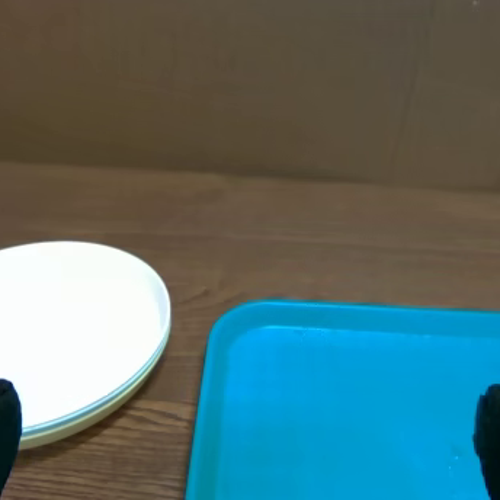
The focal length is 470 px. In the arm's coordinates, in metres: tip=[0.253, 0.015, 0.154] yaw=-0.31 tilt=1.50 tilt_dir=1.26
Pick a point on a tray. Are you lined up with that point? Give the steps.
Tray: pixel (393, 398)
Where the gripper would land if lowered vertically: below the image
Gap right in the image ~ 0.105 m
Gap up in the image ~ 0.148 m
Image right, in the arm's axes = (cos(yaw), sin(yaw)) = (cos(-0.31), sin(-0.31)) = (0.952, -0.305)
Image up, in the arm's axes = (-sin(yaw), cos(yaw)) = (0.305, 0.952)
Move = gap right * image right + gap up * image up = 0.105 * (0.952, -0.305) + 0.148 * (0.305, 0.952) = (0.145, 0.109) m
Target = tip + move = (0.253, 0.015) + (0.145, 0.109) = (0.398, 0.124) m
Distance to move = sqrt(0.145**2 + 0.109**2) = 0.181 m
Lined up (within 0.02 m)? 0.181 >= 0.02, so no
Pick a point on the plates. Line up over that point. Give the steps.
Plates: pixel (22, 333)
Where the gripper would land if lowered vertically: below the image
Gap right in the image ~ -0.153 m
Gap up in the image ~ 0.192 m
Image right, in the arm's axes = (cos(yaw), sin(yaw)) = (cos(-0.31), sin(-0.31)) = (0.952, -0.305)
Image up, in the arm's axes = (-sin(yaw), cos(yaw)) = (0.305, 0.952)
Move = gap right * image right + gap up * image up = -0.153 * (0.952, -0.305) + 0.192 * (0.305, 0.952) = (-0.087, 0.229) m
Target = tip + move = (0.253, 0.015) + (-0.087, 0.229) = (0.166, 0.244) m
Distance to move = sqrt((-0.087)**2 + 0.229**2) = 0.245 m
Lined up to begin with (within 0.02 m)? 0.245 >= 0.02, so no
